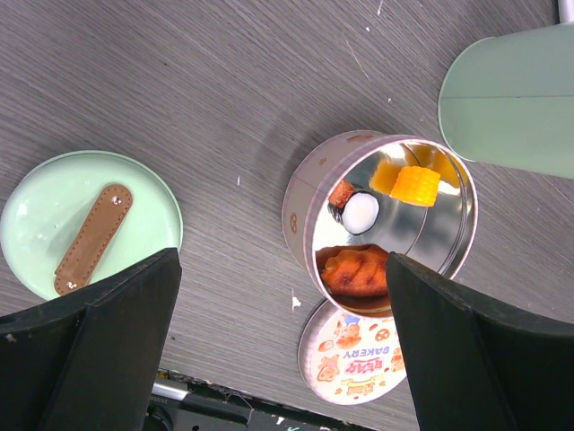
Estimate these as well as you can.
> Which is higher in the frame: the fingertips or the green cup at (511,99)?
the green cup at (511,99)
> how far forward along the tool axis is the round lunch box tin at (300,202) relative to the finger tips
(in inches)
3.2
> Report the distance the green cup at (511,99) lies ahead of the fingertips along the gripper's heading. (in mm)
132
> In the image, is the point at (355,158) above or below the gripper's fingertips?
above
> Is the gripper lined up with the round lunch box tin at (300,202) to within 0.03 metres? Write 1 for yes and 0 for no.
0
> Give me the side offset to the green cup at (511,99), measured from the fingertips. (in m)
0.156 right
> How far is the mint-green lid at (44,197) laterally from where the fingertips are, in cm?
14.3 left
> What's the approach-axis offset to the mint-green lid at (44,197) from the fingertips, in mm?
58
